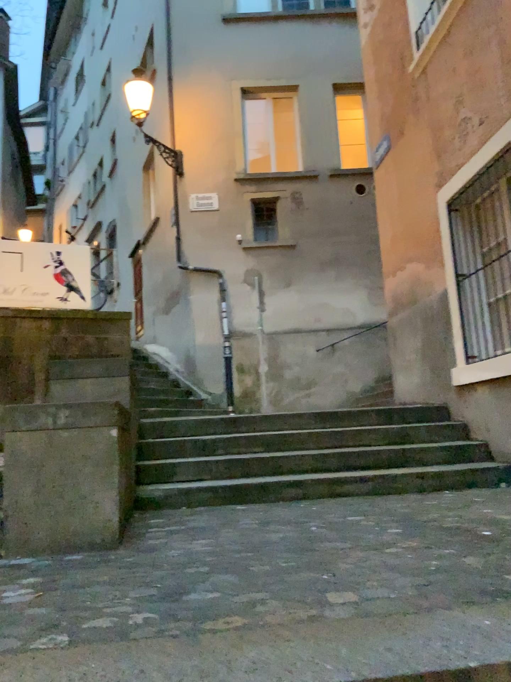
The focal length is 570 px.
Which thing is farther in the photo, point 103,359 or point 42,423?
point 103,359

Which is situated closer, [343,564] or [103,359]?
[343,564]

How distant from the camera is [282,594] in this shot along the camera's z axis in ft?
5.38

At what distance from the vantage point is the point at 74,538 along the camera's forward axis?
2482mm

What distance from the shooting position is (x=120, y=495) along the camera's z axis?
2582 mm

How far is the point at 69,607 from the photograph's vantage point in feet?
5.39

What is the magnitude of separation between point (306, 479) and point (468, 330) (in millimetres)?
1962

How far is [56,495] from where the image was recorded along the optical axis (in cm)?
251

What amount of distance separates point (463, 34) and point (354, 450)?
344cm

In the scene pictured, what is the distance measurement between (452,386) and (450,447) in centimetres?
65

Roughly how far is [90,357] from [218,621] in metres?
2.71

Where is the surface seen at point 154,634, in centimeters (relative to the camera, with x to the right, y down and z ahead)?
(-24, 73, 139)

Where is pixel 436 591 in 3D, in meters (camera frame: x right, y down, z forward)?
(0.52, 0.73, 1.60)

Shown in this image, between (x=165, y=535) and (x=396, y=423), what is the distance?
264cm

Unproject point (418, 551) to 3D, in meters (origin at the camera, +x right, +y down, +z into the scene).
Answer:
(0.61, 0.81, 2.11)

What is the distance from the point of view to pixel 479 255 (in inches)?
183

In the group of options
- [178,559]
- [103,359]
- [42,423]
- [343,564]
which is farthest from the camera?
[103,359]

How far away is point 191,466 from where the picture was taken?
426 centimetres

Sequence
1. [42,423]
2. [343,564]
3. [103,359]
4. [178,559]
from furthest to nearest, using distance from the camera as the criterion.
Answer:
[103,359] > [42,423] > [178,559] > [343,564]

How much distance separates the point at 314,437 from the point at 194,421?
1.04 m

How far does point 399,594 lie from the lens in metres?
1.59

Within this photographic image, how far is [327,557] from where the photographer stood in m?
2.09
